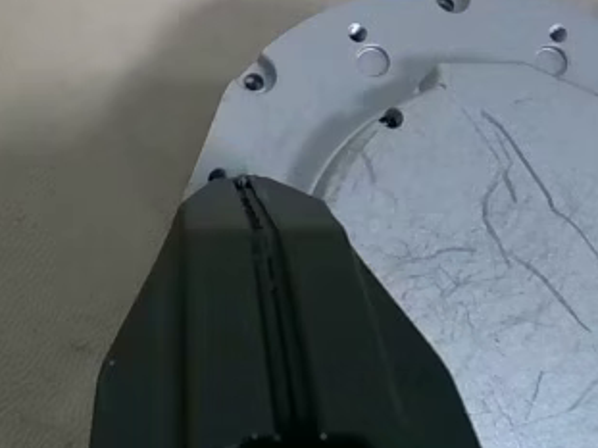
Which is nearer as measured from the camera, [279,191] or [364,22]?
[279,191]

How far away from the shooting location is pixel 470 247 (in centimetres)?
10.4

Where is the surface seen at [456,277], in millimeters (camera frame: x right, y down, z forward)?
(20, 7, 103)

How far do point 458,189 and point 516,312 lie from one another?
17mm

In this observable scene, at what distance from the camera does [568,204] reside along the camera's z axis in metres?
0.109

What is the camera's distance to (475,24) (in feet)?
0.385

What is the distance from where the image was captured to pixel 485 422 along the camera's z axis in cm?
9.9

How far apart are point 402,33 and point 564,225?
3.5cm

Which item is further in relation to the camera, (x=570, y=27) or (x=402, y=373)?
(x=570, y=27)

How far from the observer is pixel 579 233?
0.108 metres

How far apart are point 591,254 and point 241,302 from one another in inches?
2.32

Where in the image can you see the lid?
[525, 254]

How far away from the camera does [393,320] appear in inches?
2.77

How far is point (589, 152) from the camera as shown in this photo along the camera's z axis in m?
0.111

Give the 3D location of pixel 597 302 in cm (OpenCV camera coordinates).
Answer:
(3.8, 1.0, 10.6)

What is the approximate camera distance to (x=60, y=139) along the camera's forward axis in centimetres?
12.2

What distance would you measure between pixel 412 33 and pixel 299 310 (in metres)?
0.062

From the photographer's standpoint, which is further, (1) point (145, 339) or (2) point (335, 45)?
(2) point (335, 45)
